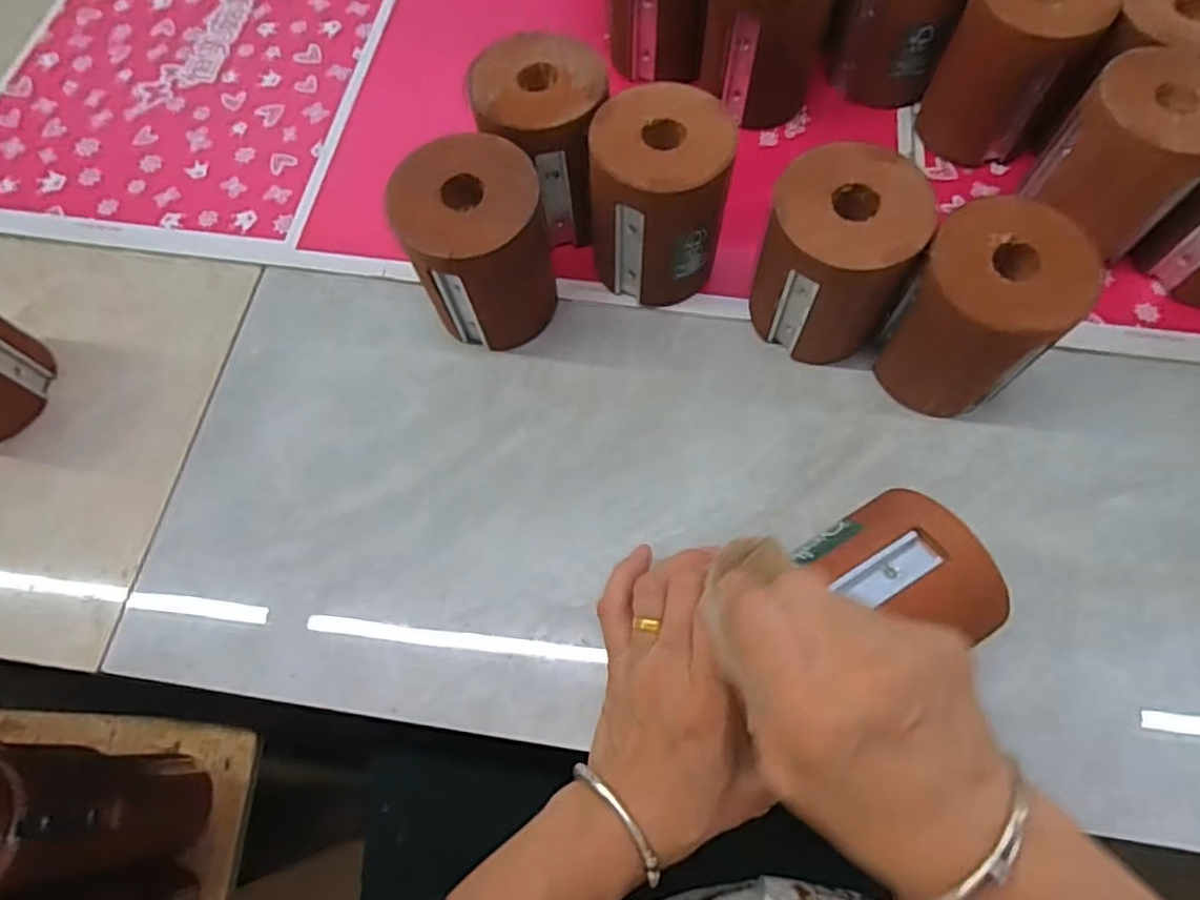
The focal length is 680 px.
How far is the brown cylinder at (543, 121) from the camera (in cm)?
42.4
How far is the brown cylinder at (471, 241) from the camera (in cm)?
39.6
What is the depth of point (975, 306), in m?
0.331
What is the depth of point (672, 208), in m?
0.369
